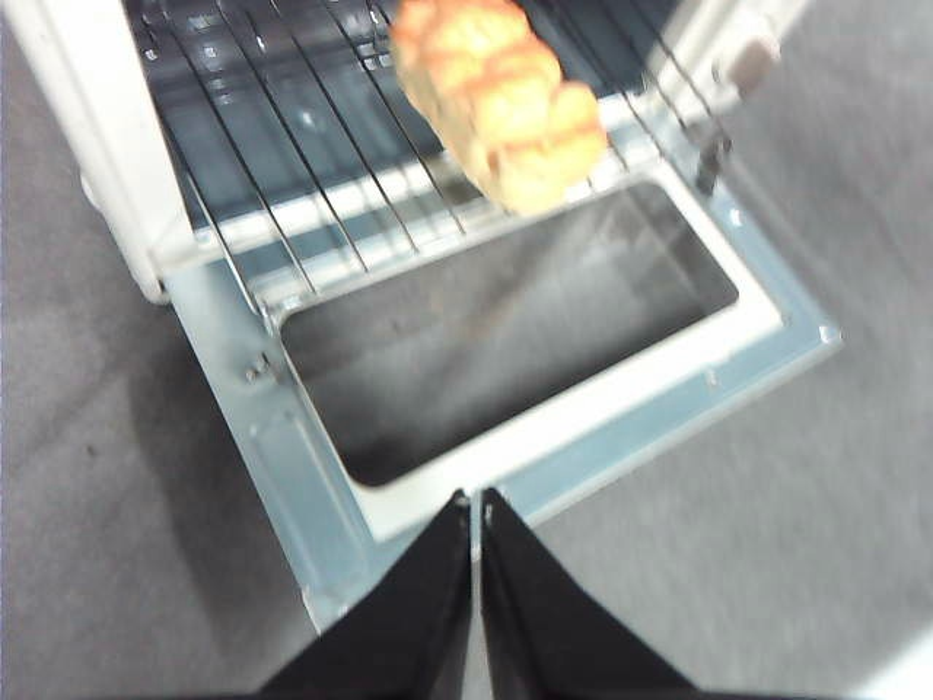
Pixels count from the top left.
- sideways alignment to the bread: 17 mm to the right
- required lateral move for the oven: left
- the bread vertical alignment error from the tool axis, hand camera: 63 mm up
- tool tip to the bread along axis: 164 mm
